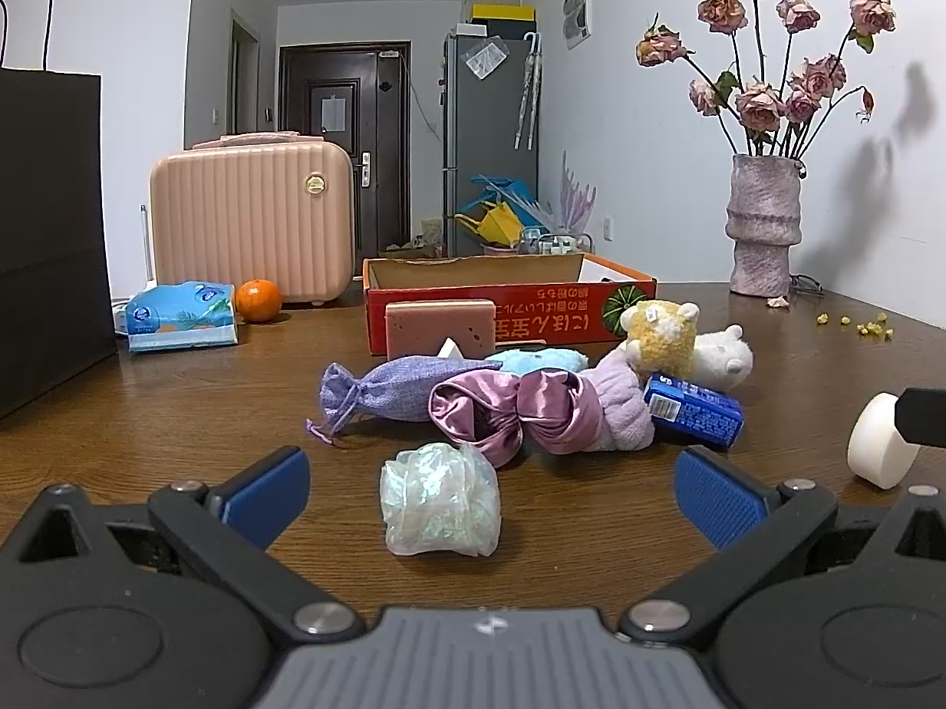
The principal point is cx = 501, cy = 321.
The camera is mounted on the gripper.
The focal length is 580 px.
<question>how far is the lilac drawstring fabric pouch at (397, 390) from the camera along each axis (x right, y down, z forward)? give three numbers in centimeters.</question>
<answer>(-6.6, 5.5, 38.8)</answer>
